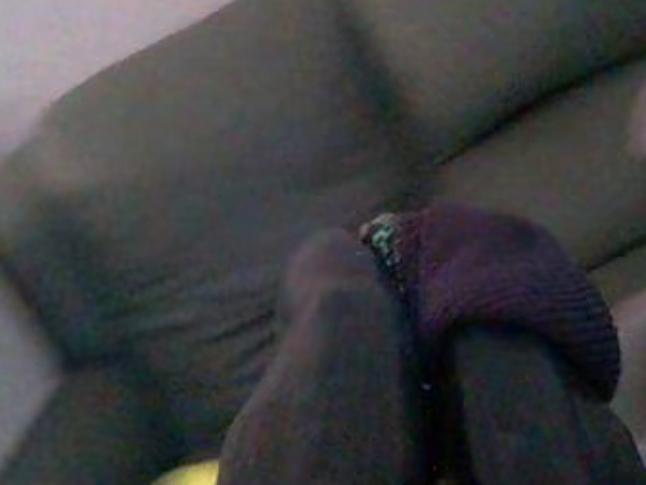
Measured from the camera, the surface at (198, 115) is 1019 mm away.
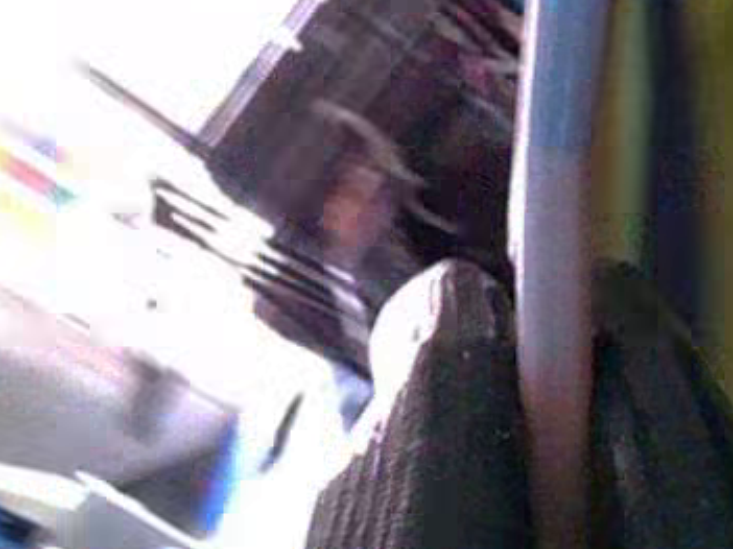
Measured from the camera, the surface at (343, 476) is 67 mm away.
